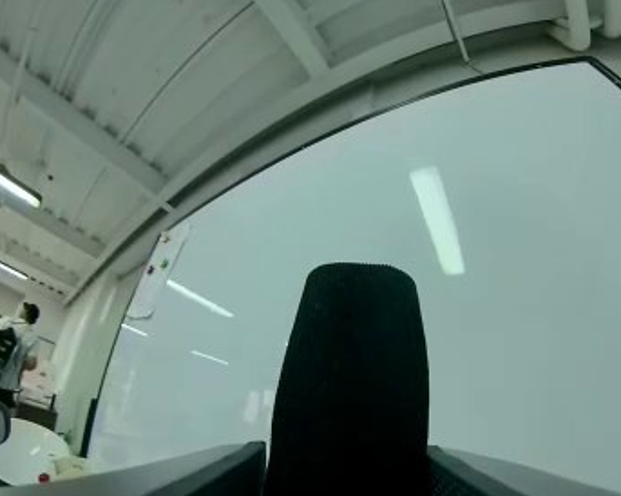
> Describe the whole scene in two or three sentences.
A large whiteboard with a dark frame fills most of the view, reflecting several ceiling lights, and a black, ribbed object stands up in front of it between the gripper's jaws. White beams and a ridged ceiling stretch overhead. At the far left, a person with dark hair and a light top stands near a round white table.
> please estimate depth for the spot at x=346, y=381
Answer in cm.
9.3cm
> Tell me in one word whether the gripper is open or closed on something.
Closed
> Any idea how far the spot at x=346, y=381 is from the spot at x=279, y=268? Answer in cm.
31.0cm
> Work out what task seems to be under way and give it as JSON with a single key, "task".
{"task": "wiping a whiteboard with a dark ribbed object"}
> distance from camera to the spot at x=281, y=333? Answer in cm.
32.1cm
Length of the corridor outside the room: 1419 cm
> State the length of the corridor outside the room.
The corridor outside the room is 1419 cm long.
